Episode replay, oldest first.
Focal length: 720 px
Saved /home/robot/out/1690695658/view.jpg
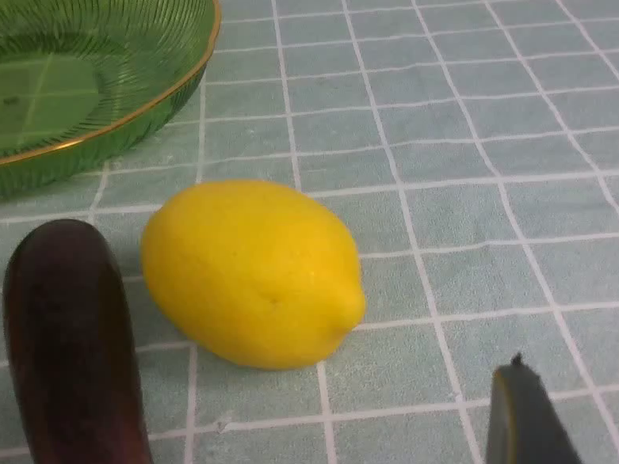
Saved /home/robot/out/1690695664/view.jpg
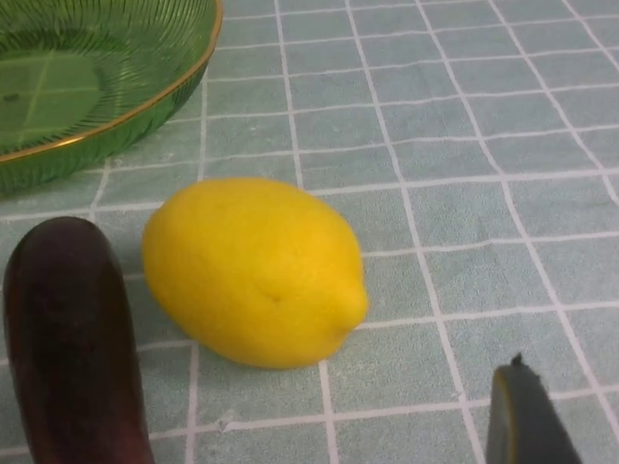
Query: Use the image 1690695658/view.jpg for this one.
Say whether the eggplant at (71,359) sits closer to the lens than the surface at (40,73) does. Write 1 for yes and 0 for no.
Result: 1
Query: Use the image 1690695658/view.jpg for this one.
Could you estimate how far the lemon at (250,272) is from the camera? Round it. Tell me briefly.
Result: Approximately 9 inches.
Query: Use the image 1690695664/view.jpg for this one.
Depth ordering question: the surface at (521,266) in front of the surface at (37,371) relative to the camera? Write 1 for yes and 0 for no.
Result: 0
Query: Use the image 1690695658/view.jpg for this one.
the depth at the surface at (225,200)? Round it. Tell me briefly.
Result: About 10 inches from the camera.
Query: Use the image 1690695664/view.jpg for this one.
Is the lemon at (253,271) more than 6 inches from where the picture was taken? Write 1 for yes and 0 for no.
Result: 1
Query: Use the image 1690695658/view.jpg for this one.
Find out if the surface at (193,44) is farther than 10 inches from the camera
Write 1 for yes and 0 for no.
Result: 1
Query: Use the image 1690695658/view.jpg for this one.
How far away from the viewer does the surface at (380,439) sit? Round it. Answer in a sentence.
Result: I'd estimate 10 inches.
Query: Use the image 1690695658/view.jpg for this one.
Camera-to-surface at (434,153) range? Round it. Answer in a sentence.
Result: I'd say 15 inches.
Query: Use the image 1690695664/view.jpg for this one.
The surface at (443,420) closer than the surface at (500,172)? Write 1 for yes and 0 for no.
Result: 1
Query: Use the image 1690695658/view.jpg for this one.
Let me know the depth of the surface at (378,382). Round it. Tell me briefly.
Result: Somewhere near 11 inches.
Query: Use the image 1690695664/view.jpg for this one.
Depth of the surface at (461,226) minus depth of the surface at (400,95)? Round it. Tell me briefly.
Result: Close to -3 inches.
